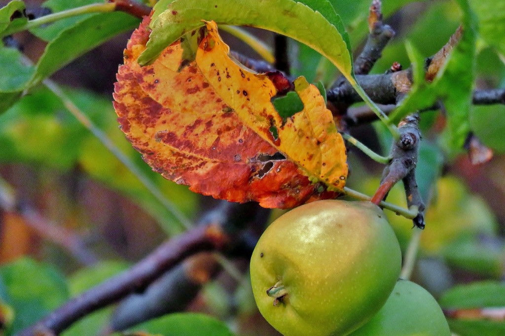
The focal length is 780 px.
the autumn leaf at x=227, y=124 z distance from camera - 9 inches
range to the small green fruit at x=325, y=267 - 8 inches
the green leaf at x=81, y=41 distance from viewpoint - 10 inches
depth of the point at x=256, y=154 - 9 inches
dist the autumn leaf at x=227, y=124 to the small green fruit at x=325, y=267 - 2 inches
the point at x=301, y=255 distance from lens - 8 inches
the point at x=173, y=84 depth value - 9 inches
